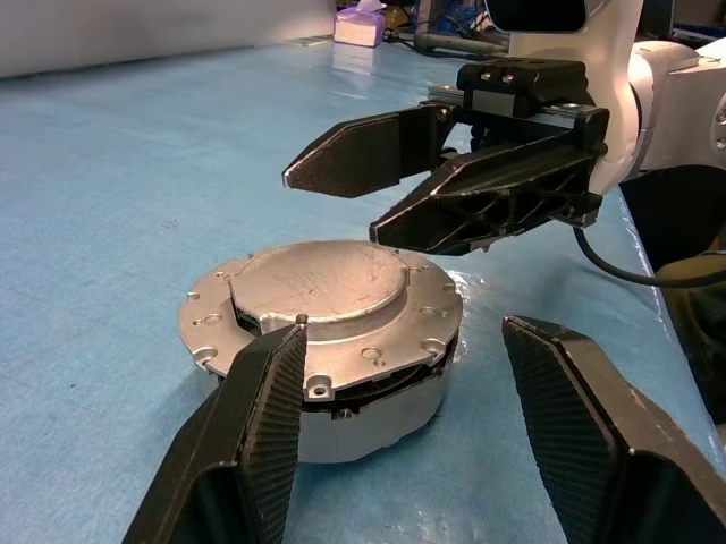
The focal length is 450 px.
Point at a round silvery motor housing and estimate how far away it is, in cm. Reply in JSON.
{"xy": [381, 306], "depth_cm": 13.4}
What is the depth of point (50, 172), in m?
0.282
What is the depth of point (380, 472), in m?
0.138
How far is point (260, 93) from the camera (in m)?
0.498
